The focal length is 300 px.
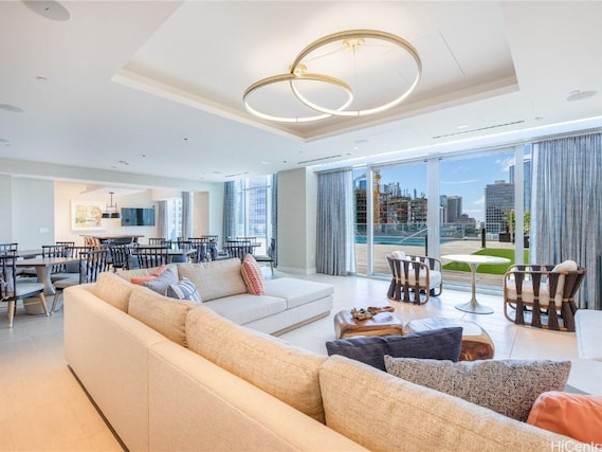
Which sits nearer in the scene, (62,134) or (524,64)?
(524,64)

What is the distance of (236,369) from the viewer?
4.09 ft

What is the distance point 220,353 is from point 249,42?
2696mm

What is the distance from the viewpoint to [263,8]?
7.74 feet

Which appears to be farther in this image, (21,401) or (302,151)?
(302,151)

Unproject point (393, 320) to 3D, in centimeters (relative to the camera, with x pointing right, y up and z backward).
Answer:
(92, -94, -305)

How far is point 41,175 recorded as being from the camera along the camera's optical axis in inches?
266

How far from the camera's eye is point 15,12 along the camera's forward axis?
1.99 metres

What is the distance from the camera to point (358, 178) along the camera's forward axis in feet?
25.1

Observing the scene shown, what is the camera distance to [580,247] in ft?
15.0

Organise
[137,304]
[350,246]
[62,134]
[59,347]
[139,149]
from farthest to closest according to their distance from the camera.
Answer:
[350,246], [139,149], [62,134], [59,347], [137,304]

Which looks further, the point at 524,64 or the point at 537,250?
the point at 537,250

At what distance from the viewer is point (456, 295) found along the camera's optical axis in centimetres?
550

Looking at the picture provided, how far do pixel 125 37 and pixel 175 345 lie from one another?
2305mm

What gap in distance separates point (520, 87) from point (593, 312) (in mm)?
2294

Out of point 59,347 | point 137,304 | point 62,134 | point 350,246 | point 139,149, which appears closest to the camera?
point 137,304

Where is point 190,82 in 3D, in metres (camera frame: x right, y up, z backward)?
(-1.29, 1.68, -3.55)

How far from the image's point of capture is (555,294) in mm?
3783

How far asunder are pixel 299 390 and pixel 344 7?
2620mm

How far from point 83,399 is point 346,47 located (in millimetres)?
3633

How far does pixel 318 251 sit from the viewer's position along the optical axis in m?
7.94

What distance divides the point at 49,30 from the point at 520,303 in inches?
219

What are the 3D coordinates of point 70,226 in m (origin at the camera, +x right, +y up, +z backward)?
(-8.39, 0.00, -11.02)
